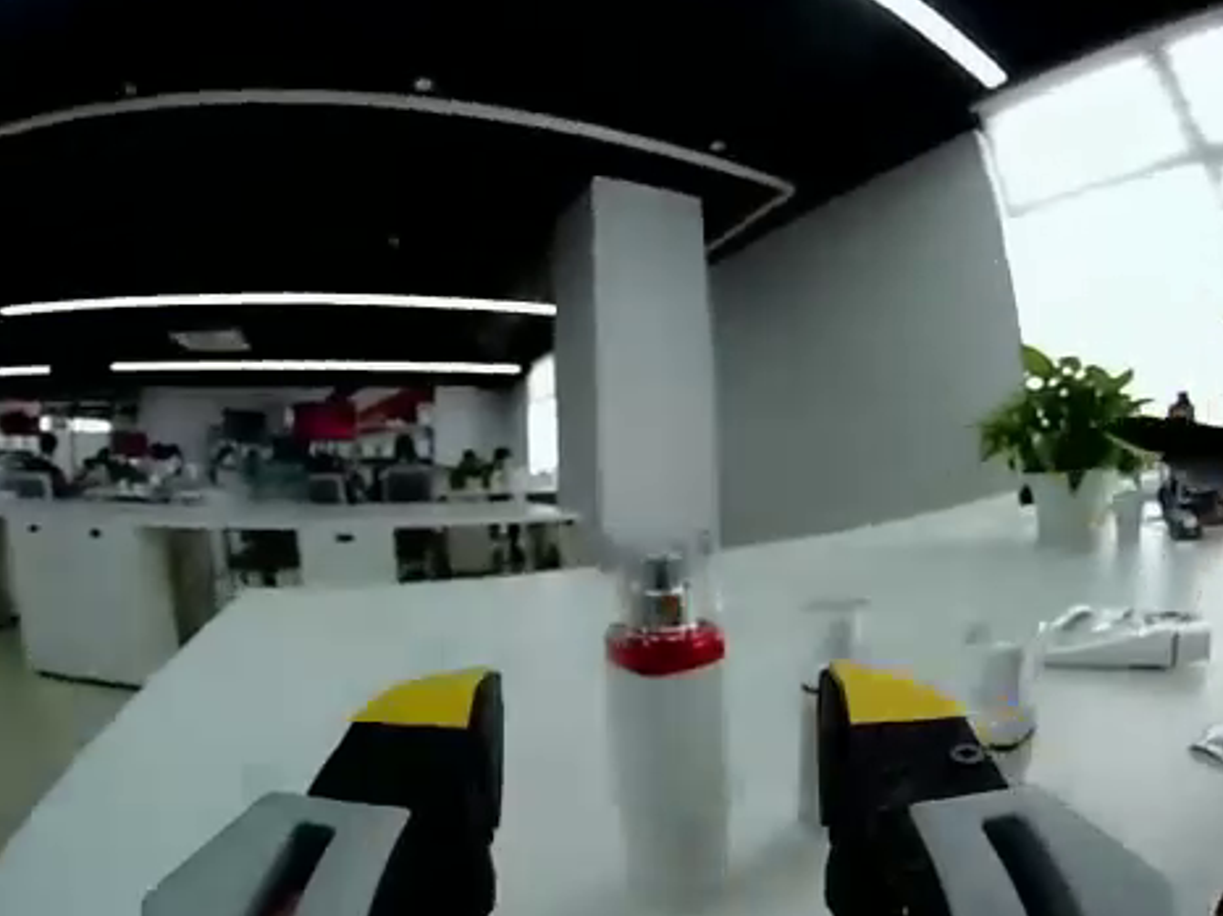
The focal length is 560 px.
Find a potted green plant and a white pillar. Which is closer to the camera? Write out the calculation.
Potted green plant: at (1048, 431), depth ≈ 81.9 cm
White pillar: at (633, 321), depth ≈ 292.9 cm
Depths: 81.9 < 292.9
Closer: potted green plant
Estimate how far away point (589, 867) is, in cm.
19.7
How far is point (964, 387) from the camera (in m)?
2.370
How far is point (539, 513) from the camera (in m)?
2.454
